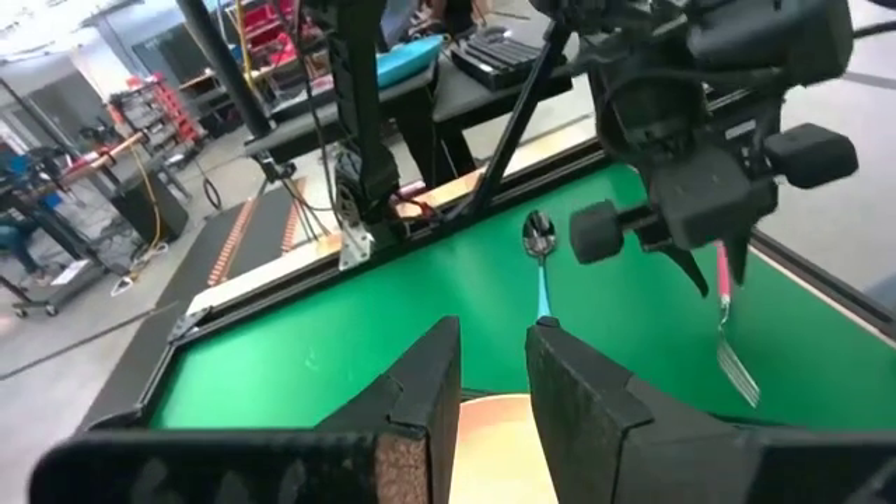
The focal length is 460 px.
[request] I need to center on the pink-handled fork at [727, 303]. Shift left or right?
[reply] Pretty sure it's right.
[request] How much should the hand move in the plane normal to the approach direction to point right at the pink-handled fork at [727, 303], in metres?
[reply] You'd move 0.24 m to the right and 0.13 m down.
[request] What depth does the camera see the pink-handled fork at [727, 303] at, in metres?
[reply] I'd estimate 0.41 m.
